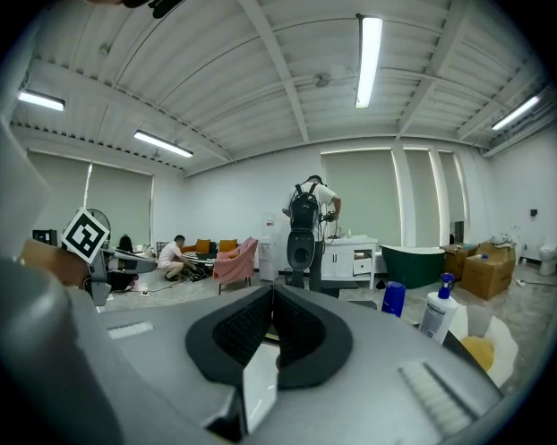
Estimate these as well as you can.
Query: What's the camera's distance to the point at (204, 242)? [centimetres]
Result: 323.6 centimetres
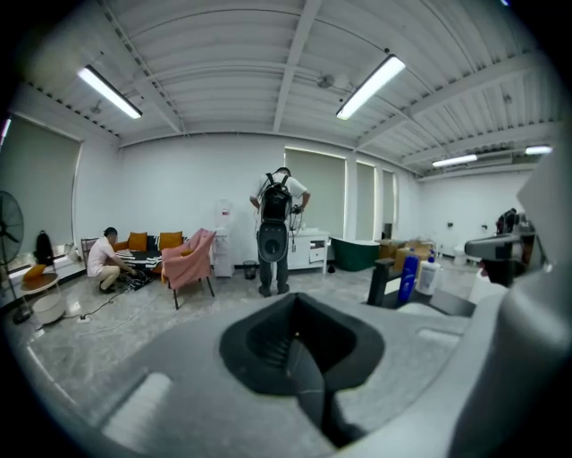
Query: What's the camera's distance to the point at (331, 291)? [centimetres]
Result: 181.1 centimetres
